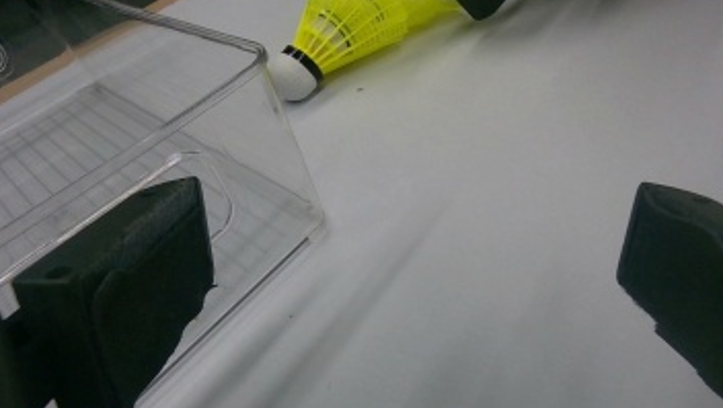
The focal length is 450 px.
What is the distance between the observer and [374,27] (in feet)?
0.844

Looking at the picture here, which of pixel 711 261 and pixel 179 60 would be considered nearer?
pixel 711 261

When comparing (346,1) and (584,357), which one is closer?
(584,357)

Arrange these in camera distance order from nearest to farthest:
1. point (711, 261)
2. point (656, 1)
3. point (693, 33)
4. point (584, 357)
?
1. point (711, 261)
2. point (584, 357)
3. point (693, 33)
4. point (656, 1)

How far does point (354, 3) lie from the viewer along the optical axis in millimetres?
251

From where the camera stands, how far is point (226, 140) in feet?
0.448

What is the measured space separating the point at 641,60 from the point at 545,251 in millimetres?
140

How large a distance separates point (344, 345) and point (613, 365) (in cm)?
8.5

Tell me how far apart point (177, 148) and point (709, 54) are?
0.255m

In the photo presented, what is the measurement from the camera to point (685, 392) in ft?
0.390

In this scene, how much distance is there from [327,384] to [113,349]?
91 mm

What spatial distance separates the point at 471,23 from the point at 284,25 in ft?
0.474

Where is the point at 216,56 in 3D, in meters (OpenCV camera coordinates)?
(-0.051, -0.052, 0.162)

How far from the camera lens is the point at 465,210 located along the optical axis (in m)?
0.183

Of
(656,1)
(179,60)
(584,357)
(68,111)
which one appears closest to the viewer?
(584,357)

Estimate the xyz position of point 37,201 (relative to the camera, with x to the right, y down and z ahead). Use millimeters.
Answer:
(-175, -1, 250)

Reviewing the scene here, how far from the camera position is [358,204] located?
0.199m

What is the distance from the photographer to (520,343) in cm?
14.0

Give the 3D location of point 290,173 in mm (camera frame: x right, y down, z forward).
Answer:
(-26, -11, 166)

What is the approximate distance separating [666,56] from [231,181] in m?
0.228

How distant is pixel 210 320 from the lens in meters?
0.170

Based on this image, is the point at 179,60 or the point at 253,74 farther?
the point at 179,60

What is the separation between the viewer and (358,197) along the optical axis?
20.2cm
